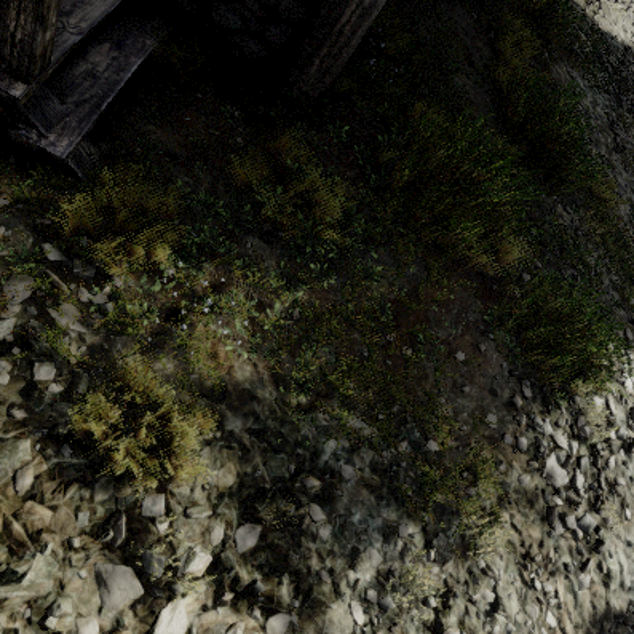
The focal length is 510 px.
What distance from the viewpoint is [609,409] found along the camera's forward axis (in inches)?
233

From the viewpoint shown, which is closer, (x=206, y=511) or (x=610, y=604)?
(x=206, y=511)

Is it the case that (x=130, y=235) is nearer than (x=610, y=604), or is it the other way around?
(x=130, y=235)

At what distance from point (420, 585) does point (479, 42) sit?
7.76 metres

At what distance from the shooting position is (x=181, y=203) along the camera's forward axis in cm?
437

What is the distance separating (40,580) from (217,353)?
1.83 metres

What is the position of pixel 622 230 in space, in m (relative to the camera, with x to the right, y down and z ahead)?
(4.89, -1.37, 8.42)

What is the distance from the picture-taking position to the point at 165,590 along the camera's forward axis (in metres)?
2.97

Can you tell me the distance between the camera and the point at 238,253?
14.6ft

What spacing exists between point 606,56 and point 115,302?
1244 centimetres

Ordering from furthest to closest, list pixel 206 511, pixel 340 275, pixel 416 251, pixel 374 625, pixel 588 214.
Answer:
pixel 588 214
pixel 416 251
pixel 340 275
pixel 374 625
pixel 206 511

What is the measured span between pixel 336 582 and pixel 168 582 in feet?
4.01

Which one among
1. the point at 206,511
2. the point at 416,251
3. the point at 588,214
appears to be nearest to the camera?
the point at 206,511

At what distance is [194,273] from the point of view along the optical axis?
408 cm

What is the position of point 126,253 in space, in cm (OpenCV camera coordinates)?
(-139, -46, 372)

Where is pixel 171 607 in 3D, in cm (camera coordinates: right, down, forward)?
(-86, 172, 292)

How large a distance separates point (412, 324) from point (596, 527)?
2.71 metres

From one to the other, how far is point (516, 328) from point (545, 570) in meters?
2.38

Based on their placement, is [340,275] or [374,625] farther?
[340,275]

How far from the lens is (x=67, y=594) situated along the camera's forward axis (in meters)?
2.70

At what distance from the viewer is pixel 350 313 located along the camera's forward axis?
469cm

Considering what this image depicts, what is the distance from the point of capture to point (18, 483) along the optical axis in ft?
9.15

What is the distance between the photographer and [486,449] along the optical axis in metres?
4.69
